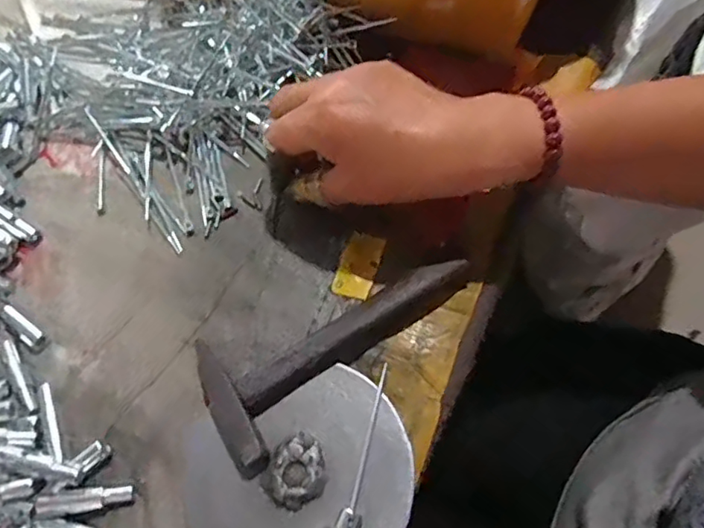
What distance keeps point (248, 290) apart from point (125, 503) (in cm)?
14.2

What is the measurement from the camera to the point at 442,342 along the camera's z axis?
13.55 inches

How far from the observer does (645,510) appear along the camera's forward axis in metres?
0.368

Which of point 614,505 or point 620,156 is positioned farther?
point 614,505

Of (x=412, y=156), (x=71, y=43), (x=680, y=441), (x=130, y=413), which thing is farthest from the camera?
(x=71, y=43)

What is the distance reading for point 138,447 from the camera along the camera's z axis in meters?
0.334

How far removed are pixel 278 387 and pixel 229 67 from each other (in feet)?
0.768

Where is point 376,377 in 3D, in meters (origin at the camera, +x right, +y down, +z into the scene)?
(0.015, 0.067, 0.336)

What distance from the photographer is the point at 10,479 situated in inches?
12.36

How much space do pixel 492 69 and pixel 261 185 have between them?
19.8 cm

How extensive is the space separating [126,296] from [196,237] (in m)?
0.060

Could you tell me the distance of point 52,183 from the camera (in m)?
0.418

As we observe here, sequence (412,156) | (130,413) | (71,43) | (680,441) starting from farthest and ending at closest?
1. (71,43)
2. (680,441)
3. (130,413)
4. (412,156)

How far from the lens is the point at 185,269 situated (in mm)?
381

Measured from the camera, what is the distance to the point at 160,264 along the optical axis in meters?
0.384

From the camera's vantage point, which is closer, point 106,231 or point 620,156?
point 620,156

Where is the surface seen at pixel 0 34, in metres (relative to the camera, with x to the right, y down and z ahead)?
(-0.296, -0.193, 0.468)

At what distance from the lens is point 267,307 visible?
366 millimetres

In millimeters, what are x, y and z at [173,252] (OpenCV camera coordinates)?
(-123, -8, 387)

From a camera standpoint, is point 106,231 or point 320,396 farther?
point 106,231

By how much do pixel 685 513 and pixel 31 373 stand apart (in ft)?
1.273

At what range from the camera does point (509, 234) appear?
0.363 metres

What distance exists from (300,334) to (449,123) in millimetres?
157
